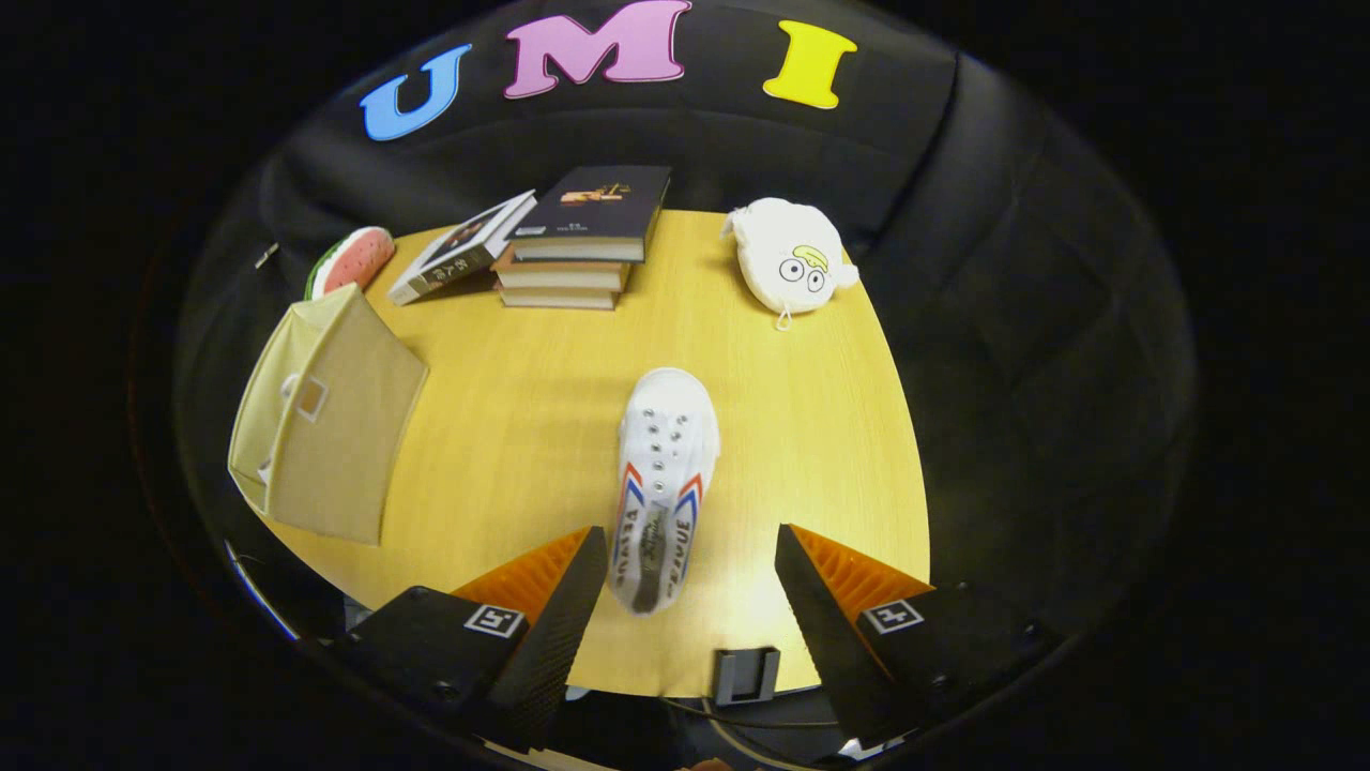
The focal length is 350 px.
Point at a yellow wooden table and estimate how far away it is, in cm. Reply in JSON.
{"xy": [535, 428], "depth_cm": 34.2}
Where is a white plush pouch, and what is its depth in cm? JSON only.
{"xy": [794, 266], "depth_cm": 38.3}
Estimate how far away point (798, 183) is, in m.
0.631
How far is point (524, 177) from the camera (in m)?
0.554
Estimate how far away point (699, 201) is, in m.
0.684
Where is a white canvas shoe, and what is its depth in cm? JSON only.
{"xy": [661, 484], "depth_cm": 27.1}
